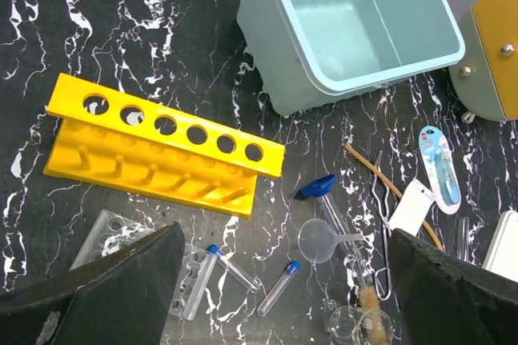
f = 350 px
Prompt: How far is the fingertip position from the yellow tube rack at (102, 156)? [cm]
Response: About 31.1 cm.

